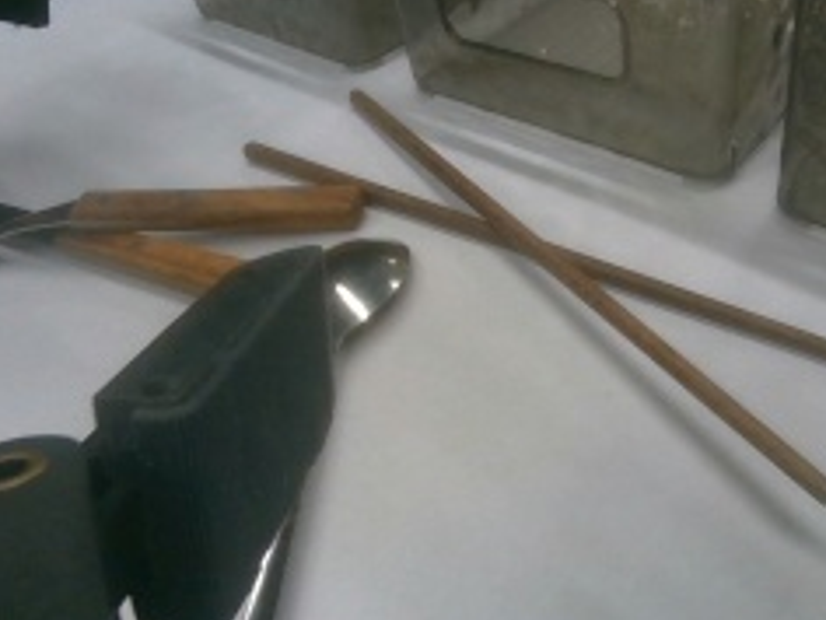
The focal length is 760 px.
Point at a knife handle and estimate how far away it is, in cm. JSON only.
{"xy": [267, 208], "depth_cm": 25.6}
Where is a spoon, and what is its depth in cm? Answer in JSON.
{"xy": [365, 260], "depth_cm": 24.4}
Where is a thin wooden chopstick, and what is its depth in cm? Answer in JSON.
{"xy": [281, 162], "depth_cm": 29.2}
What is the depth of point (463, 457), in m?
0.19
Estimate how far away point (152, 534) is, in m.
0.06
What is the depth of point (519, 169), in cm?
27.6
